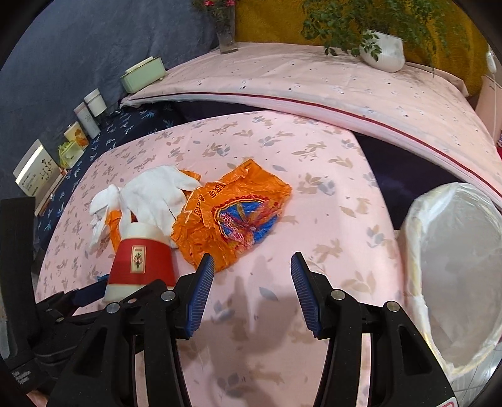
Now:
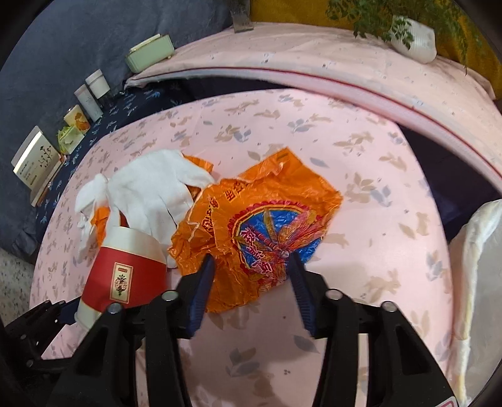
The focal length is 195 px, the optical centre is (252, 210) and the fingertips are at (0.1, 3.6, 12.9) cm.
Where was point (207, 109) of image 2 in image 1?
[196, 130]
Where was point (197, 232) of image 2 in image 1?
[191, 216]
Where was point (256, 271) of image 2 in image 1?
[232, 239]
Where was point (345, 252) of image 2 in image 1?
[296, 228]
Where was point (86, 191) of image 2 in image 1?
[99, 197]
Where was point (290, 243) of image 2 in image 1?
[256, 221]
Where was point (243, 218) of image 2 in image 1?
[222, 208]
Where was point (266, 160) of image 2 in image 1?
[236, 168]
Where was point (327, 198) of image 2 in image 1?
[280, 189]
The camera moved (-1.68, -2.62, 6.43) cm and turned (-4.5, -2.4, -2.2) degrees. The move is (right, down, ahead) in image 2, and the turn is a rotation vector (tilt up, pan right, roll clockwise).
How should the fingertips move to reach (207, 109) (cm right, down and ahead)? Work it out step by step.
Match in image 1: (196, 130)
Lens distortion: too large to triangulate
Depth by eye ≈ 27.3 cm
Right of the camera ≈ -7.0 cm
Down from the camera ≈ -16.1 cm
From the fingertips = (right, down, depth) − fingertips = (-7.0, -16.1, 27.3) − (0.1, 3.6, 12.9) = (-7.1, -19.7, 14.4) cm
Would closing now pinch that exact spot? no
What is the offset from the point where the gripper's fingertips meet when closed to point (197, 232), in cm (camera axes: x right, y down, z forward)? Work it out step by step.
Match in image 1: (191, 216)
Lens distortion: small
Without the rotation = (191, 216) rotated by (4.5, 2.4, 2.2) degrees = (200, 199)
Parallax in y = 199 − 232 = -33 px
Pixels from centre = 199 − 210 = -11 px
Depth = (focal length × move down − pixels from centre × move ahead) / parallax = (195 × (-2.62) − (-11) × 6.43) / (-33) = (-510.9 − (-70.73)) / (-33) = -440.17 / (-33) = 13.3 cm
Right of the camera ≈ -3.9 cm
Down from the camera ≈ 1.6 cm
From the fingertips = (right, down, depth) − fingertips = (-3.9, 1.6, 13.3) − (0.1, 3.6, 12.9) = (-4.0, -2.0, 0.4) cm
Would closing now pinch that exact spot? no
